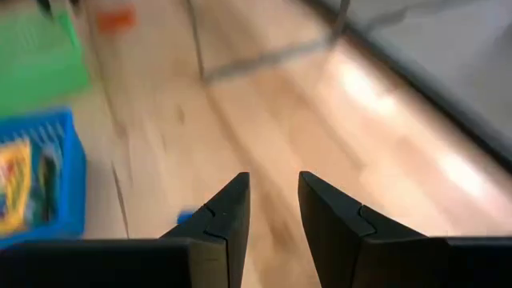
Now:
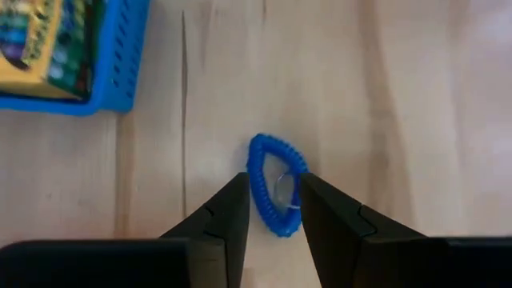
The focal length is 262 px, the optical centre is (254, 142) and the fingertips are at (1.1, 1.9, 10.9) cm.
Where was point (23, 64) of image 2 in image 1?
[4, 214]
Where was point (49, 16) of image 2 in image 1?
[22, 181]
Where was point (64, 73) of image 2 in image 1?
[33, 215]
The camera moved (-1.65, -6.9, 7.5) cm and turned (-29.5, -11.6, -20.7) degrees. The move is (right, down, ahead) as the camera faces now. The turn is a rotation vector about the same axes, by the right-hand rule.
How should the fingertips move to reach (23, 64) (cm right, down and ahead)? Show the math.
In image 1: (4, 214)
Lens distortion: small
With the camera's turn undone = (4, 214) rotated by (29.5, 11.6, 20.7) degrees = (91, 0)
Parallax in x = 91 - 23 = 68 px
Pixels from centre = 91 - 254 = -163 px
Depth = (focal length * move right - pixels from centre * move ahead) / parallax = (262 * (-1.65) - (-163) * 7.5) / 68 = (-432.3 - (-1222.5)) / 68 = 790.2 / 68 = 11.6 cm
Right of the camera: about -10.4 cm
Down from the camera: about -3.5 cm
From the fingertips = (right, down, depth) - fingertips = (-10.4, -3.5, 11.6) - (1.1, 1.9, 10.9) = (-11.5, -5.4, 0.7) cm
Is that point where the fingertips would close? no
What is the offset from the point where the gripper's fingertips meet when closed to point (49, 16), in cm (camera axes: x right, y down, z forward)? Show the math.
In image 1: (22, 181)
Lens distortion: small
With the camera's turn undone = (22, 181) rotated by (29.5, 11.6, 20.7) degrees = (105, -29)
Parallax in x = 105 - 49 = 56 px
Pixels from centre = 105 - 254 = -149 px
Depth = (focal length * move right - pixels from centre * move ahead) / parallax = (262 * (-1.65) - (-149) * 7.5) / 56 = (-432.3 - (-1117.5)) / 56 = 685.2 / 56 = 12.2 cm
Right of the camera: about -9.7 cm
Down from the camera: about -6.0 cm
From the fingertips = (right, down, depth) - fingertips = (-9.7, -6.0, 12.2) - (1.1, 1.9, 10.9) = (-10.8, -7.9, 1.3) cm
Is that point where the fingertips would close? no
